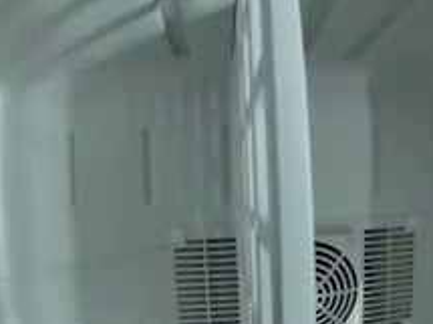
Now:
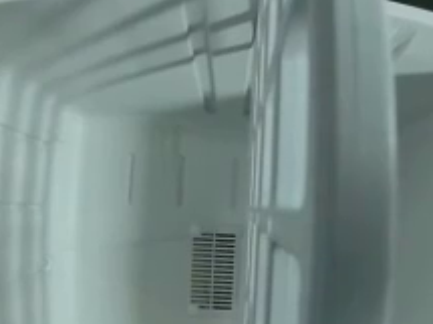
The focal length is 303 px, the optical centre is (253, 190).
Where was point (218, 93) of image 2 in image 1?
[187, 14]
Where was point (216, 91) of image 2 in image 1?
[184, 12]
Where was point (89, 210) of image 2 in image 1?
[22, 221]
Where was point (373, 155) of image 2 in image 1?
moved
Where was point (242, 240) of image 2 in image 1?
[242, 249]
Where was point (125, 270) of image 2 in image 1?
[84, 302]
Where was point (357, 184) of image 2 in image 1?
moved
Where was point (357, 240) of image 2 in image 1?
moved
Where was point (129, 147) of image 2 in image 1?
[67, 124]
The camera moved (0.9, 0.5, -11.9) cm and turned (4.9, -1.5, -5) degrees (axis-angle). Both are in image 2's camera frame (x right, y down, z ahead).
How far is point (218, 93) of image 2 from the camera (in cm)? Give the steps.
Match in image 1: (187, 14)
Lens distortion: too large to triangulate
Depth by eye ≈ 27.5 cm
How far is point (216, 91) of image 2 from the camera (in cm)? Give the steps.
Match in image 1: (184, 12)
Lens distortion: too large to triangulate
Depth by eye ≈ 27.0 cm
